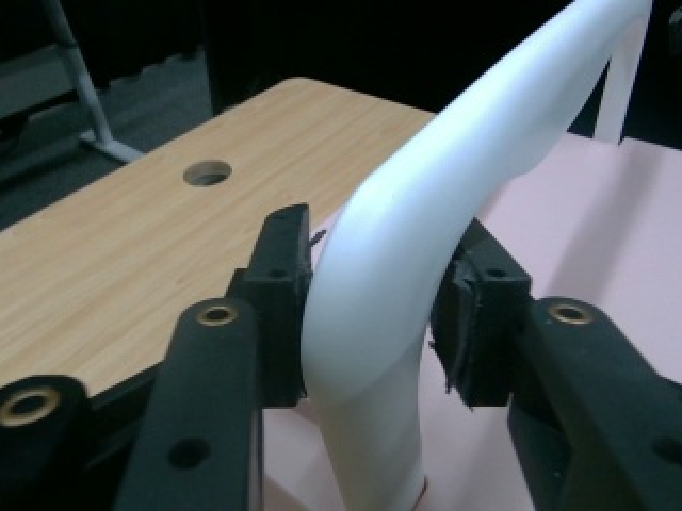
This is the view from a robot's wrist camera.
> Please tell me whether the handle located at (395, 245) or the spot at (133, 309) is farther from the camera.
the spot at (133, 309)
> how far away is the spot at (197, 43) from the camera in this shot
~246.4 cm
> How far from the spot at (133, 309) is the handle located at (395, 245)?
~31.3 cm
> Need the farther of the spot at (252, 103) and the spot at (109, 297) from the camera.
the spot at (252, 103)
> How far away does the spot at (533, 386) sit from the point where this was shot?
~7.5 cm
